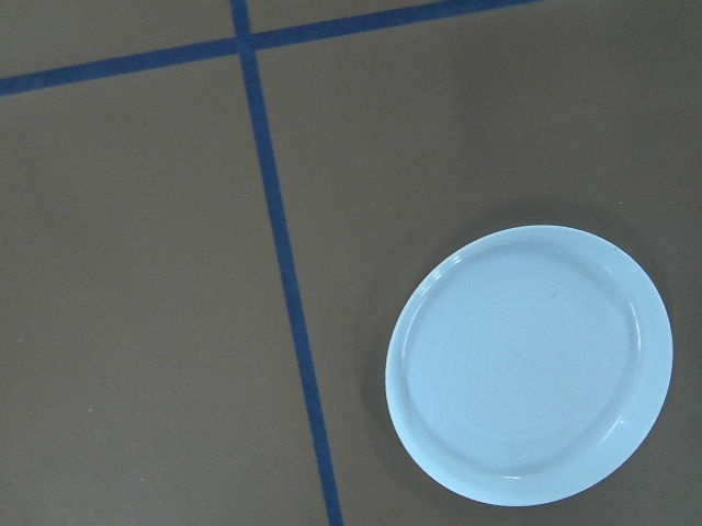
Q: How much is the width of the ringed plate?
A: 0.190 m
